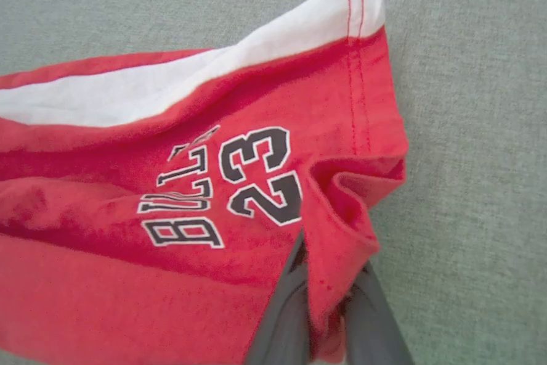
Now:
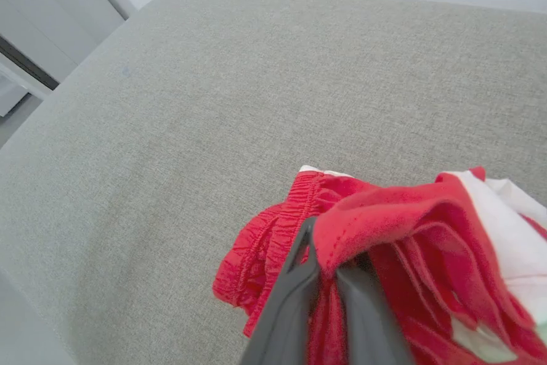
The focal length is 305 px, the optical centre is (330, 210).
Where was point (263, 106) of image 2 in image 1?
out of view
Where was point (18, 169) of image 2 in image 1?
out of view
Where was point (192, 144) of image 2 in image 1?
out of view
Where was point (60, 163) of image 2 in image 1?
out of view
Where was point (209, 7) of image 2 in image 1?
out of view
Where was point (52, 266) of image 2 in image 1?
out of view
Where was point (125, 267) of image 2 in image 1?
out of view
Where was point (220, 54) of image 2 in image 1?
out of view
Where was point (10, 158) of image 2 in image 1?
out of view
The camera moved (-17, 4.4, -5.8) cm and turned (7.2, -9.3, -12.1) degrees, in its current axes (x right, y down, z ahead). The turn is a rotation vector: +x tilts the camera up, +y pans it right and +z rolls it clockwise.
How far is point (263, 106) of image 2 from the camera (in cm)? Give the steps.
Match in image 1: out of view, so can't triangulate
Depth ≈ 28.5 cm
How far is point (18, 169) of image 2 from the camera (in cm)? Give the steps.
Match in image 1: out of view, so can't triangulate
Depth ≈ 38.0 cm
